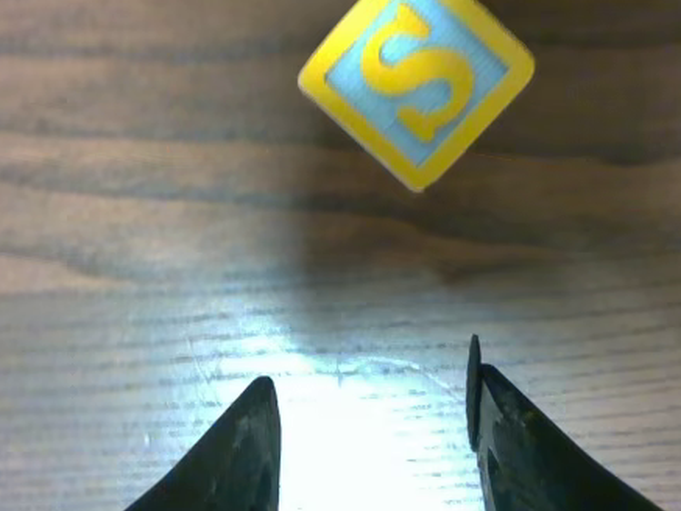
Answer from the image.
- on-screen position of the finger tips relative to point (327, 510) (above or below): above
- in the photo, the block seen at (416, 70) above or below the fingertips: above
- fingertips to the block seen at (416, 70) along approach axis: 2 centimetres
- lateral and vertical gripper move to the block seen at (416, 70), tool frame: right: 1 centimetre, up: 6 centimetres
